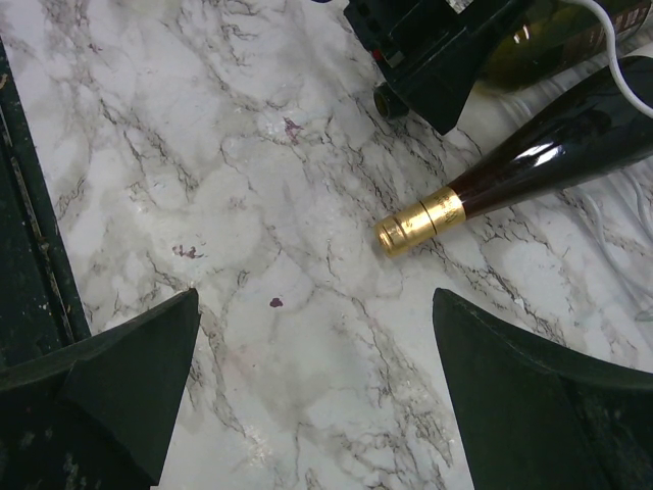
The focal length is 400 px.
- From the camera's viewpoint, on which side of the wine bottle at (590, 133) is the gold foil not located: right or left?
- right
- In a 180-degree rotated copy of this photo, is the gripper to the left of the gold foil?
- no
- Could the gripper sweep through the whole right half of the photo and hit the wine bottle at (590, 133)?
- yes
